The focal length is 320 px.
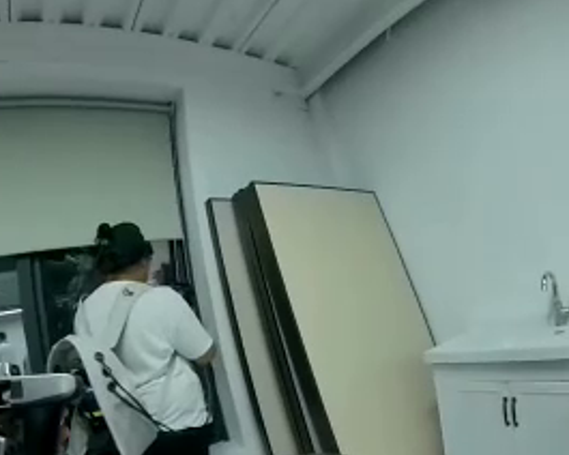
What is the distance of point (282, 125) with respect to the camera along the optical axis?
98.57 inches

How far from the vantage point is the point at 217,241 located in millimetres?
1840

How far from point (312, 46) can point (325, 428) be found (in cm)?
254.4

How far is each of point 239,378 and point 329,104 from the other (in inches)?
83.58

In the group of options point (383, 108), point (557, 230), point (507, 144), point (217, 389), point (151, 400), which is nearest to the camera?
point (151, 400)

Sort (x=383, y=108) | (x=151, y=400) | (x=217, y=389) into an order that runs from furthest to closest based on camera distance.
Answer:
(x=383, y=108)
(x=217, y=389)
(x=151, y=400)

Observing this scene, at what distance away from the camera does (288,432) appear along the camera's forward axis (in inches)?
59.89

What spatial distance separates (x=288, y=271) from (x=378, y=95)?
1.434 m

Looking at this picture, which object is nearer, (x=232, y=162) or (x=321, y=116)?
(x=232, y=162)

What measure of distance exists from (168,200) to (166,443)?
1.479 meters

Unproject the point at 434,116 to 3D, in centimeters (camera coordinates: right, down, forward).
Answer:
(86.8, -69.2, 182.4)

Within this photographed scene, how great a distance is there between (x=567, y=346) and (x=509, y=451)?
541 mm

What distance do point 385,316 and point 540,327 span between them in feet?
2.713

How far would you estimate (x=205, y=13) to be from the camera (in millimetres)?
1979

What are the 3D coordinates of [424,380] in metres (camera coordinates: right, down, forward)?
(0.775, 0.846, 1.566)

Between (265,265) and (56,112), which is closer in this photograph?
(265,265)

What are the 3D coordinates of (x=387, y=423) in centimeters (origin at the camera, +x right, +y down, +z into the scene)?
(48.5, 94.5, 132.8)

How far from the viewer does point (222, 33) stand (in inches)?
85.35

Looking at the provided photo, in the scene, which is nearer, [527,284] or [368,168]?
[527,284]

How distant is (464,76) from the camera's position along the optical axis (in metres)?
1.655

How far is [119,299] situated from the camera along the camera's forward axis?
46.07 inches

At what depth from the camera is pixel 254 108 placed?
2418 mm

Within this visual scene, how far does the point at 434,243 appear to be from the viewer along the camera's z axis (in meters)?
1.809
